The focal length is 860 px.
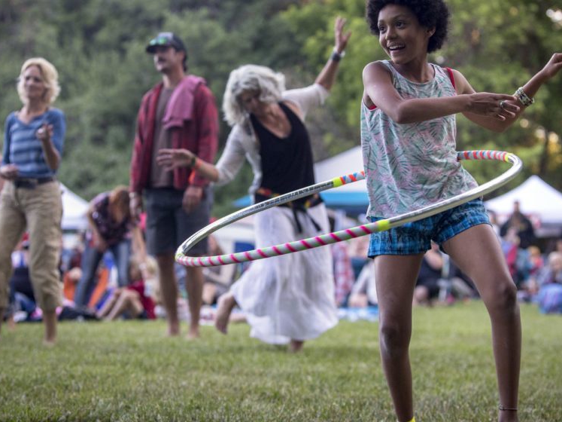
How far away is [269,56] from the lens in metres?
36.9

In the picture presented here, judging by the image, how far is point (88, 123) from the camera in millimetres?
34594

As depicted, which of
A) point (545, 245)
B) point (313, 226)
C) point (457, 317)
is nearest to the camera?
point (313, 226)

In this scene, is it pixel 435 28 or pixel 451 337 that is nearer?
pixel 435 28

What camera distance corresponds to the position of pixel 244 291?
7.38 m

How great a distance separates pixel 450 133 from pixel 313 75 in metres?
33.2

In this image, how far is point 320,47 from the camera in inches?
1358

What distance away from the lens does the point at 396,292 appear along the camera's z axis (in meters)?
3.75

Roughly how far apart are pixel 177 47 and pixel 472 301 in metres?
12.7

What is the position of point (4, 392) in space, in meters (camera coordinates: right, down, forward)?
(-1.51, 0.99, 4.73)

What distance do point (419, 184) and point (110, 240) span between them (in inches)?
355

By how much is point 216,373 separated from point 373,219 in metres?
2.31

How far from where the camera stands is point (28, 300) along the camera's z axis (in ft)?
40.6

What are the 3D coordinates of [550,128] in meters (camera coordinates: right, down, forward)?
(10.36, -3.17, 32.94)

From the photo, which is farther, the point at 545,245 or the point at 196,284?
the point at 545,245

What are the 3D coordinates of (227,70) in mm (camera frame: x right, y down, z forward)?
(-2132, -5603, 34340)

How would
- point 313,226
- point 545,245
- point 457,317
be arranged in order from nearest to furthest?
point 313,226 < point 457,317 < point 545,245

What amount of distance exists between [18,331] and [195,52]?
1037 inches

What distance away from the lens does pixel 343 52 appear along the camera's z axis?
294 inches

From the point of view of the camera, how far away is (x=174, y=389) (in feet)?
16.3

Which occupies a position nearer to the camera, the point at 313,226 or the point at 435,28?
the point at 435,28

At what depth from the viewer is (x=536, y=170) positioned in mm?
35066

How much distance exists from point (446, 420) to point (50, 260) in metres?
4.14
